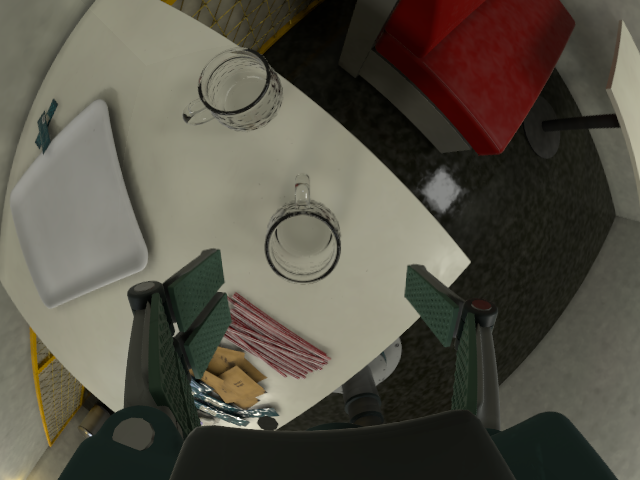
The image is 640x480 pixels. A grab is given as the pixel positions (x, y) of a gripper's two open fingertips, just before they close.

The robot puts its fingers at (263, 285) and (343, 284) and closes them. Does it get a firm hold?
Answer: No

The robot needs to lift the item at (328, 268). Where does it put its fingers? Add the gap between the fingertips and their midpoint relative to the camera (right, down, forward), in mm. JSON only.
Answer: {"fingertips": [[258, 237], [347, 244]], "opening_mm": 90, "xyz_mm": [-17, 1, 258]}

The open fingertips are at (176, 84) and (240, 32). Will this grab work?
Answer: No

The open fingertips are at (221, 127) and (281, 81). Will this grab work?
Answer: Yes

